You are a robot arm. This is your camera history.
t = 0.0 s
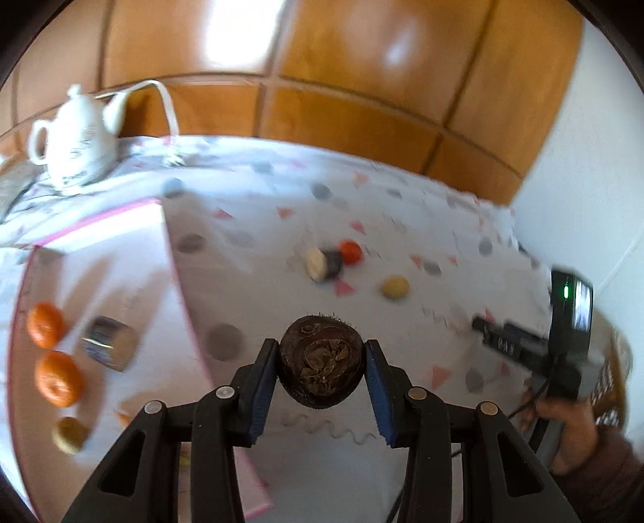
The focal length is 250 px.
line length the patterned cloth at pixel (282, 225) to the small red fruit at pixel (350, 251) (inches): 4
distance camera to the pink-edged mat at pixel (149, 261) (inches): 8
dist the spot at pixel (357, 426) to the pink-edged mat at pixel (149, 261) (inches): 9
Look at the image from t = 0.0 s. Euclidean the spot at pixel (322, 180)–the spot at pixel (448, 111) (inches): 14
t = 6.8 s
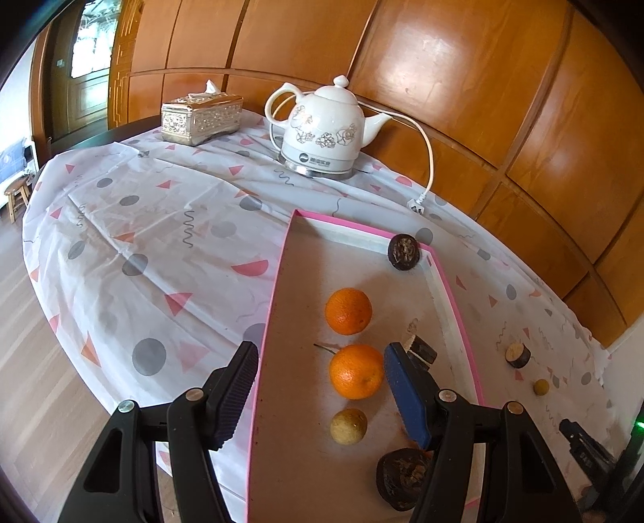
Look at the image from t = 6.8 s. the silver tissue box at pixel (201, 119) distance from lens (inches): 15
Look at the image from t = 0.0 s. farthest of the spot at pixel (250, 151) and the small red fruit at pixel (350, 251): spot at pixel (250, 151)
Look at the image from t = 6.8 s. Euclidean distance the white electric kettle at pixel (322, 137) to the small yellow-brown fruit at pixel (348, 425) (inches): 16
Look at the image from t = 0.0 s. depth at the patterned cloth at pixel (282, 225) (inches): 12
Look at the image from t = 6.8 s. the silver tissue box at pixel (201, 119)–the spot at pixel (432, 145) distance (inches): 19
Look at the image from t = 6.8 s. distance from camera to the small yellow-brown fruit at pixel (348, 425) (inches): 5
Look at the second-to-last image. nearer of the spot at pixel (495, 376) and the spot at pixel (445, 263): spot at pixel (495, 376)
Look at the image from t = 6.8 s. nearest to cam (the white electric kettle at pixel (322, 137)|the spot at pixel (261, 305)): spot at pixel (261, 305)
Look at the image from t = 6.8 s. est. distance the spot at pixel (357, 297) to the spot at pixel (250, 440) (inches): 5
